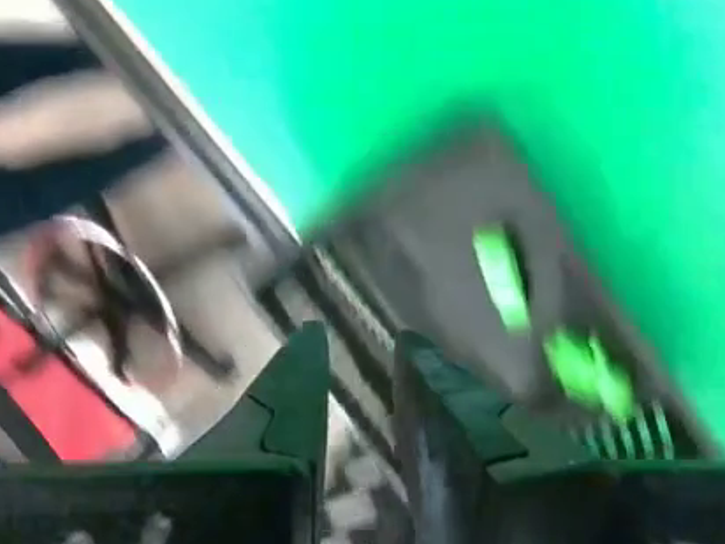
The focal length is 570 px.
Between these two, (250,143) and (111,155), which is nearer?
(250,143)

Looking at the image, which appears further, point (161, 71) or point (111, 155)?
point (111, 155)

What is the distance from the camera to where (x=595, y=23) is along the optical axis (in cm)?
18.9

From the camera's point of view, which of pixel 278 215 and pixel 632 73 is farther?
pixel 278 215

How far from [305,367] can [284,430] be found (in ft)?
0.064

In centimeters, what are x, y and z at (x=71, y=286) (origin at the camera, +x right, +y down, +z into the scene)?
(-67.5, 3.4, 126.8)

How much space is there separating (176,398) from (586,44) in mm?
1340

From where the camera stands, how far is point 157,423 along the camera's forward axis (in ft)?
4.685

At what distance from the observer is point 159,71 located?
245 millimetres

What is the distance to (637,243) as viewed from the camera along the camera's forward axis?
0.713ft

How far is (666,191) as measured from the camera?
206mm

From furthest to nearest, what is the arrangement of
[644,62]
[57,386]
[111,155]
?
[57,386] → [111,155] → [644,62]

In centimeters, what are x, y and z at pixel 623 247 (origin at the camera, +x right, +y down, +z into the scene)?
(9.5, -0.9, 22.0)

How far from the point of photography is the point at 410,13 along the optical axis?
20.4 centimetres

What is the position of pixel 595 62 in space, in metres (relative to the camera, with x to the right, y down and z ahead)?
(0.076, -0.069, 0.194)

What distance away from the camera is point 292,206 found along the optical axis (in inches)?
10.08

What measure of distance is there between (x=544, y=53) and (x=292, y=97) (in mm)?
96

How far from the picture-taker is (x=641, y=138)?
20.0 cm

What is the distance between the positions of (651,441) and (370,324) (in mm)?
125

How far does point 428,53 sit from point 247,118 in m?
0.082

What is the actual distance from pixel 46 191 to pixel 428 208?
0.813 metres

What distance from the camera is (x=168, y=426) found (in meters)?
1.425

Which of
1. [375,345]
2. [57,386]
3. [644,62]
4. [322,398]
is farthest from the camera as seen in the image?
[57,386]
